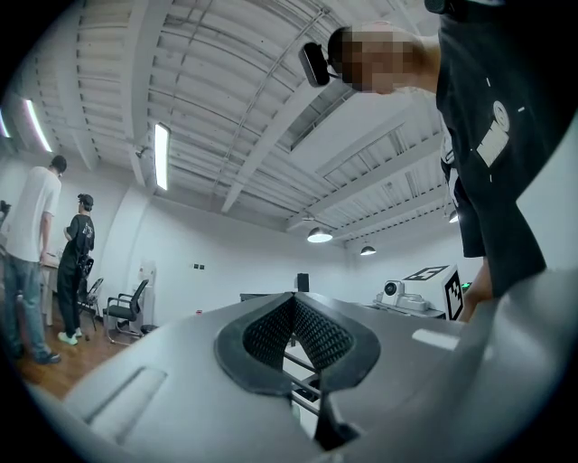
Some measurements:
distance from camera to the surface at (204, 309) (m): 1.81
